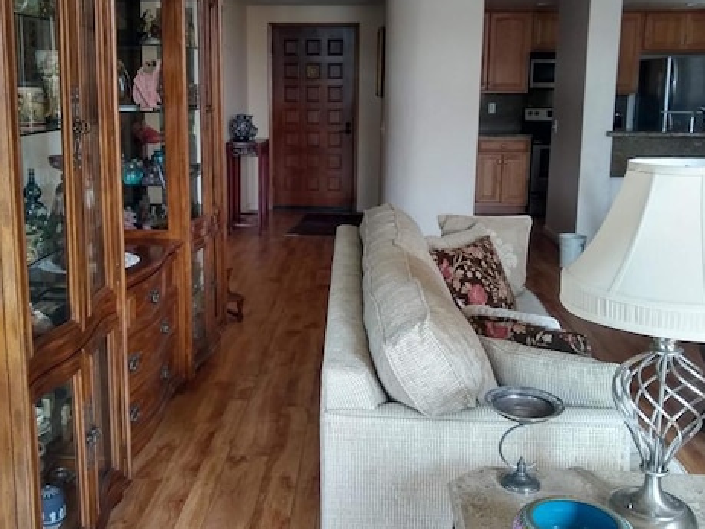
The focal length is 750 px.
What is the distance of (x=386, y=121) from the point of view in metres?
6.40

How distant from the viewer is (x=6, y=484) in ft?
5.89

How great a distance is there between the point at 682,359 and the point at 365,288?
110 centimetres

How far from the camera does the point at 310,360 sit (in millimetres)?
3940

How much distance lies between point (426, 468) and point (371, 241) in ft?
3.58

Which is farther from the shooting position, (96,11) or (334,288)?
(334,288)

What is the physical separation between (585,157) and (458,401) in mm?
4627

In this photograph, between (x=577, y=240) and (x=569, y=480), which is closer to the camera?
(x=569, y=480)

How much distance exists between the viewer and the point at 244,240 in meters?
6.85

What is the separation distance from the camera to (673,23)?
822cm

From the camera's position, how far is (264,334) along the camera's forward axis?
4308 millimetres

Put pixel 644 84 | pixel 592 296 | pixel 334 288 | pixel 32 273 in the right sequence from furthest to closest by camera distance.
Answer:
1. pixel 644 84
2. pixel 334 288
3. pixel 32 273
4. pixel 592 296

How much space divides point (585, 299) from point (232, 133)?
21.0ft

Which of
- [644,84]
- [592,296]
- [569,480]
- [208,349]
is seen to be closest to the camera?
[592,296]

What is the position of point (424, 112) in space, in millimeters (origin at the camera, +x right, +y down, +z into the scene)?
(578, -1220, 6010)

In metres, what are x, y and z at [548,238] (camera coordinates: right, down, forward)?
(1.79, -0.24, 7.01)

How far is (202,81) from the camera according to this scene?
355 centimetres

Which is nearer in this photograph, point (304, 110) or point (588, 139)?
point (588, 139)

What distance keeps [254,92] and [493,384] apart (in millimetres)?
6652

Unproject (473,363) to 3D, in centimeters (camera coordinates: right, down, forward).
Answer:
(29, 24, 185)

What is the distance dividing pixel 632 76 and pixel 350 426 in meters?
7.52

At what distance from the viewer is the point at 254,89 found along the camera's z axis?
26.4 feet

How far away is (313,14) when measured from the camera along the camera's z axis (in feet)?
25.8
